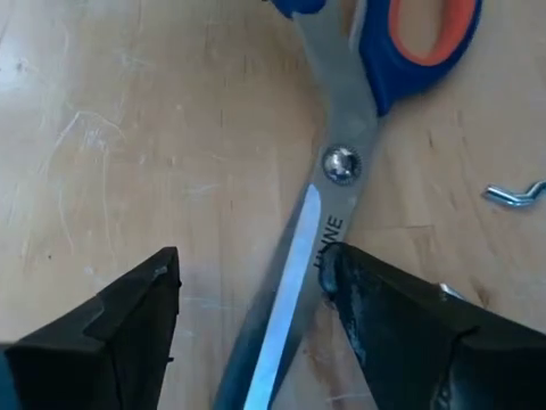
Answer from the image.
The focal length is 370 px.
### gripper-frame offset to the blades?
1.3 cm right / 0.6 cm up / 0.9 cm back

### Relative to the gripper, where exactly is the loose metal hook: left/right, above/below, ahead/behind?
7.1 cm right / 2.4 cm up / 0.5 cm back

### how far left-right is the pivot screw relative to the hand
2.3 cm right

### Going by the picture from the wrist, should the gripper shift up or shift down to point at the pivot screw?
up

